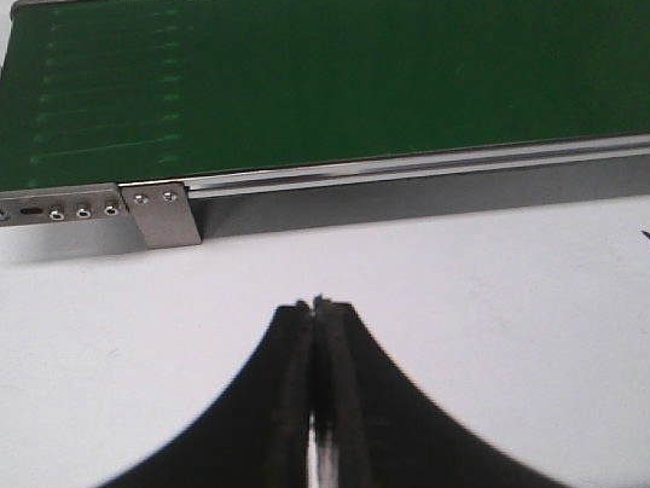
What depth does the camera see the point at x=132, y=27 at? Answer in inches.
About 14.7 inches from the camera.
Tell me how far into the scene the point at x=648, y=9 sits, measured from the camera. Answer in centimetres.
38.6 centimetres or so.
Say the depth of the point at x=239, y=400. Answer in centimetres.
Approximately 8.4 centimetres.
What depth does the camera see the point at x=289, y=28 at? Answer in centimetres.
That's 37.5 centimetres.
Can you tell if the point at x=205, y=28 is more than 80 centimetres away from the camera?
no
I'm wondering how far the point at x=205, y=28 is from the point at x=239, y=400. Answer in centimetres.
That's roughly 33.9 centimetres.
